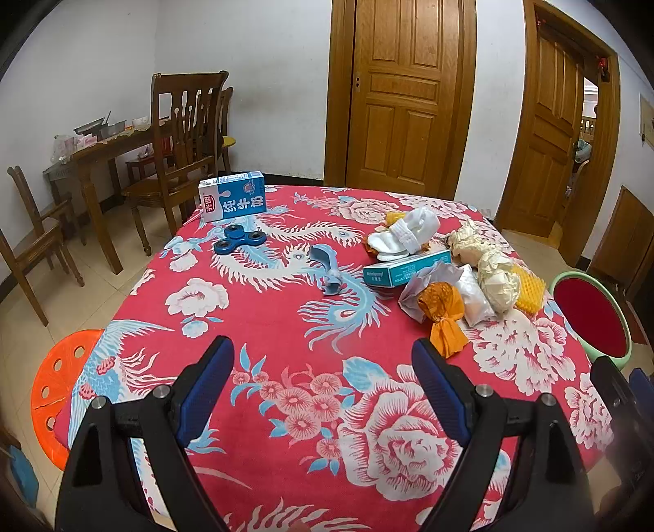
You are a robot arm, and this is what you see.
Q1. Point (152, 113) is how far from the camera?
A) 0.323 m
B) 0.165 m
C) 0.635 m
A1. C

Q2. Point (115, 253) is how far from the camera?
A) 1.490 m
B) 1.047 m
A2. B

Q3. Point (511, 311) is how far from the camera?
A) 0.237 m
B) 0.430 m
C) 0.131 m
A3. A

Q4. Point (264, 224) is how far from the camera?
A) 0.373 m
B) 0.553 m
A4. A

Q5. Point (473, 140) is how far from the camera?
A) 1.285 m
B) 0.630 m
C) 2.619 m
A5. A

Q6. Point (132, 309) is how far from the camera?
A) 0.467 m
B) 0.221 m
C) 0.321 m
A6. B

